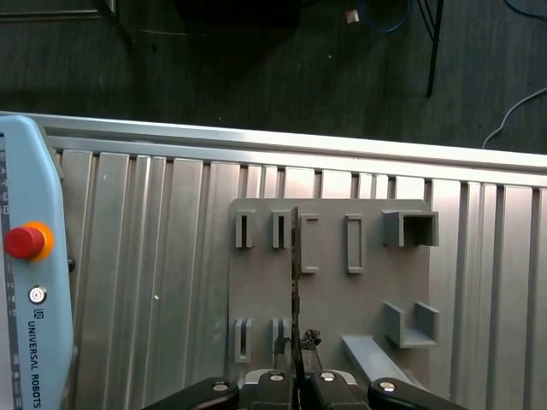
Quick sanity check: the surface at x=397, y=115 more than 200 centimeters out from the camera? Answer: no
Depth order question: does the surface at x=277, y=55 come after the surface at x=357, y=370 going away from the camera? Answer: yes
The surface at x=98, y=298 and the surface at x=75, y=56: which one is nearer to the camera? Tell me briefly. Answer: The surface at x=98, y=298, it seems.
how far away is the surface at x=491, y=389 from the camera in this shot
Round it. Answer in a sentence. Answer: It's about 35 centimeters away.
